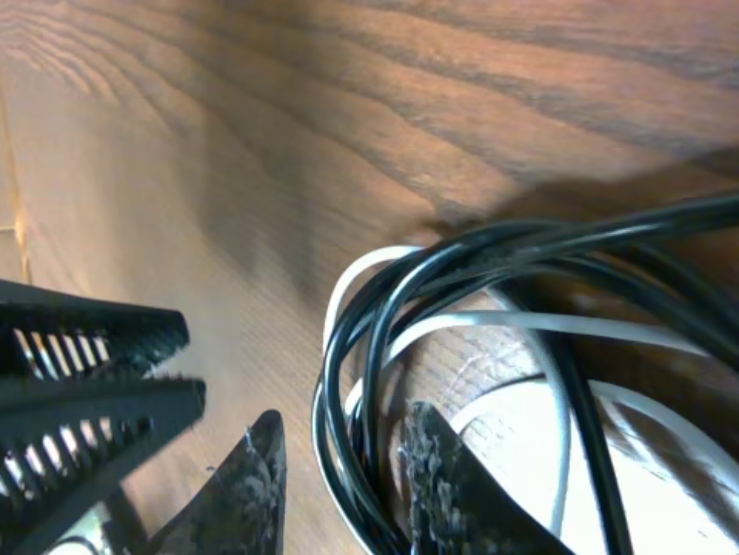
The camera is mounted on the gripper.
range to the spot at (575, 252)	8.7 cm
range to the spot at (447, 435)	8.1 cm
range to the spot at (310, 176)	15.2 cm
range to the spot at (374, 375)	12.5 cm
